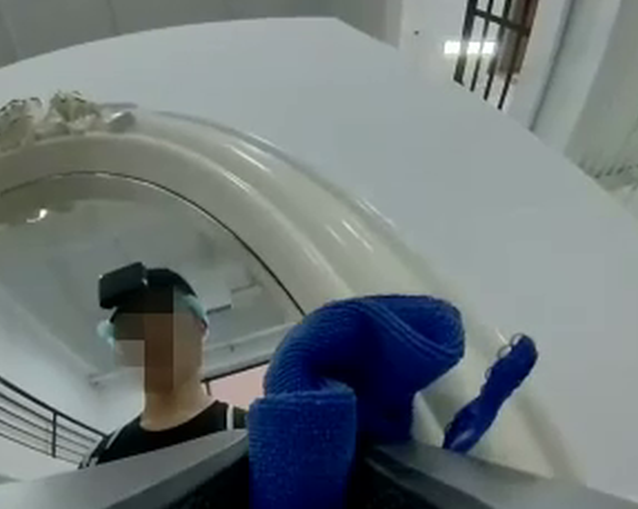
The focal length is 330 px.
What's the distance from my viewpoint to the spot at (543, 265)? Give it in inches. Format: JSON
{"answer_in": 7}

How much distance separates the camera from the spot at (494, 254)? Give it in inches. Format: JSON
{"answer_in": 7}

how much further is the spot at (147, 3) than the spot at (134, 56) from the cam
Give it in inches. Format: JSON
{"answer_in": 84}

